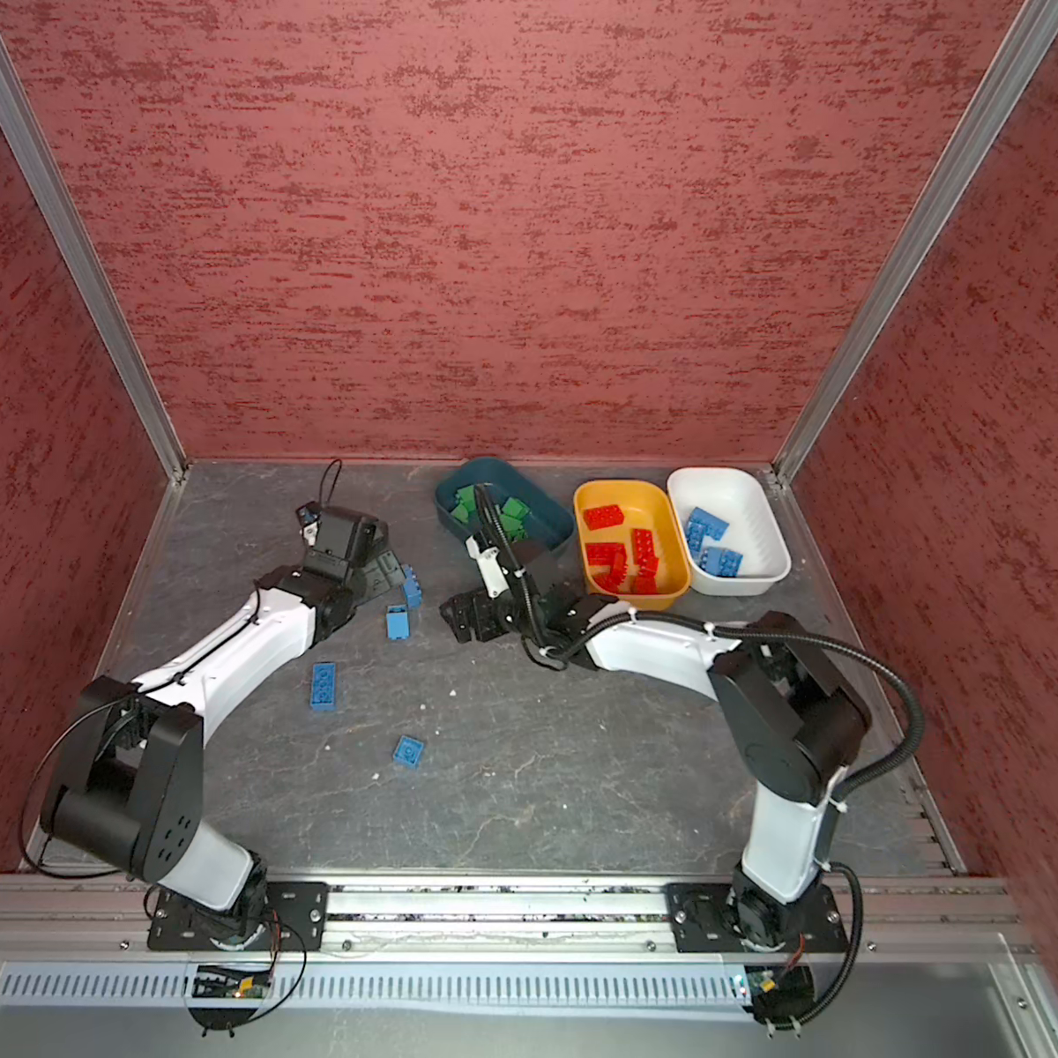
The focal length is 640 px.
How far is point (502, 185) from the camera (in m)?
0.855
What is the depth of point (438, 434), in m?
1.219
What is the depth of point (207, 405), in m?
1.176
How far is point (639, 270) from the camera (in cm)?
95.1
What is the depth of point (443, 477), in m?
1.182
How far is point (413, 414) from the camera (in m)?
1.181
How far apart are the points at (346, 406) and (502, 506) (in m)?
0.339
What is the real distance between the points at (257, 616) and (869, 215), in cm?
97.8
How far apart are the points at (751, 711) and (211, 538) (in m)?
0.921
